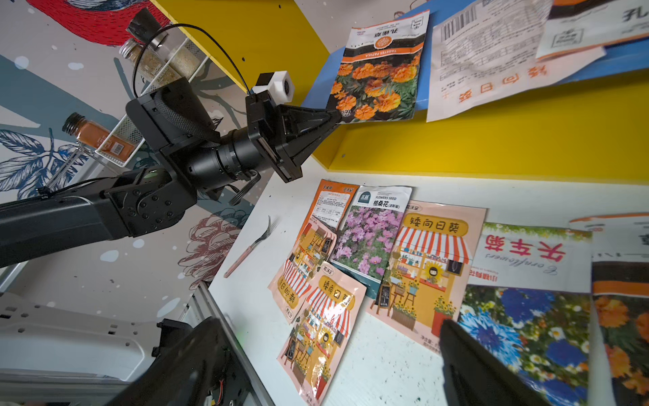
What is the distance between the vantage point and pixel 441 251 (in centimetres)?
29.8

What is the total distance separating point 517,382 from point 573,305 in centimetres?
23.0

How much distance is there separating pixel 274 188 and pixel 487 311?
1.890 feet

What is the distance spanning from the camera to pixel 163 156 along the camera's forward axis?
256 mm

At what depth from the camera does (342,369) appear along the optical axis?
0.314 m

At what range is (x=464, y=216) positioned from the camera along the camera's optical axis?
0.992 feet

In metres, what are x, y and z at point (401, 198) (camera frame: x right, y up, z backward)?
(0.124, 0.004, -0.371)

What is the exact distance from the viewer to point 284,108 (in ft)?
0.950

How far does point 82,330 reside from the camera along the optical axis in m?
0.309

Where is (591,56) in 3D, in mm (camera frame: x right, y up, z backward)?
(178, 90, -152)

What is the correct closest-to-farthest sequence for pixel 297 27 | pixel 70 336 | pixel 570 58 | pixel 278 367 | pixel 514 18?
pixel 570 58
pixel 514 18
pixel 70 336
pixel 278 367
pixel 297 27

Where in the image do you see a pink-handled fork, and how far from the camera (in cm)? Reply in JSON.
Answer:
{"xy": [250, 248], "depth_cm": 60.2}

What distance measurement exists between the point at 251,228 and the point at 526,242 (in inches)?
23.84

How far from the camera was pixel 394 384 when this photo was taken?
266 millimetres

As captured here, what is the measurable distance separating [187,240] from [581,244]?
810 mm

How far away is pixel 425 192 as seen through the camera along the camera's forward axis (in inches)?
14.16

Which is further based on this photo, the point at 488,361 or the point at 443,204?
the point at 443,204

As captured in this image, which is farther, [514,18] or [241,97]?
[241,97]
